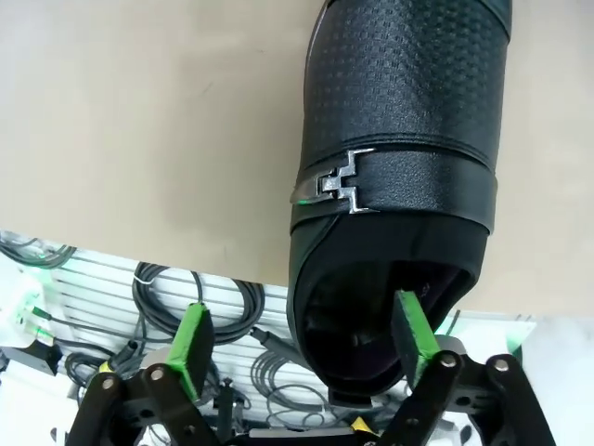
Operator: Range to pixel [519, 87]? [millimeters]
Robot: Somewhere near 160 mm.
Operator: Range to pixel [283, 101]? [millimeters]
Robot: Somewhere near 172 mm.
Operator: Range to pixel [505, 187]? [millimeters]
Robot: Somewhere near 198 mm.
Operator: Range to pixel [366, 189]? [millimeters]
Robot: Somewhere near 112 mm.
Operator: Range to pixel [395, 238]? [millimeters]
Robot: Somewhere near 107 mm.
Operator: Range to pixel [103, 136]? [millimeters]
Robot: Somewhere near 179 mm.
